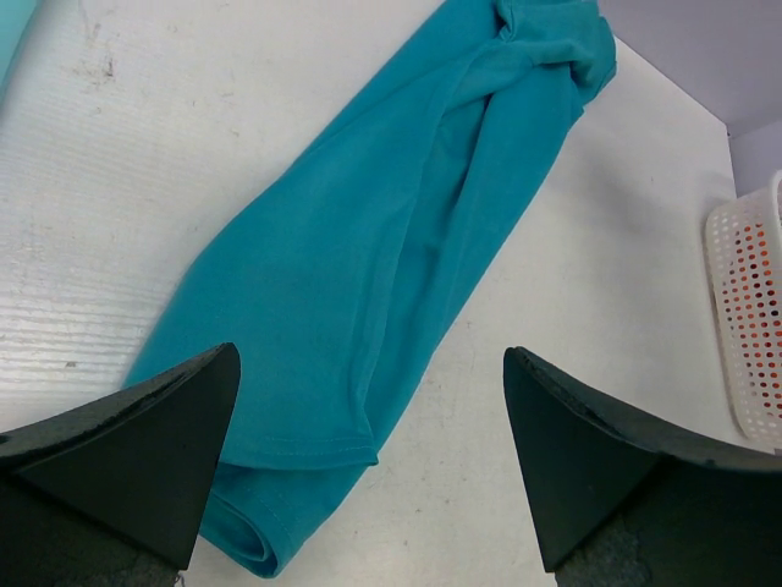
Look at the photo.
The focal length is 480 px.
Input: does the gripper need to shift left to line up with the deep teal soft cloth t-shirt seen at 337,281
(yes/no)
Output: yes
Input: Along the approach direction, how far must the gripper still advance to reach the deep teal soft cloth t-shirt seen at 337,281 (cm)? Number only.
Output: 10.1
